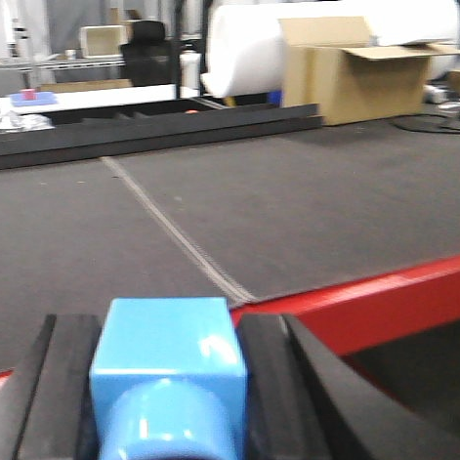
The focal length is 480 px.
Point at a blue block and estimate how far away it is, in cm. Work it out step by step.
Pixel: (169, 370)
Endpoints: (90, 383), (245, 383)
Apparent size = 245 - 90 = 155 px
Physical size ~ 2.8 cm
Depth = focal length * physical size / apparent size = 480 * 2.8 / 155 = 8.7 cm
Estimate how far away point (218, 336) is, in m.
0.10
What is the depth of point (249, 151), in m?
1.34
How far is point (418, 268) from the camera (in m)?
0.71
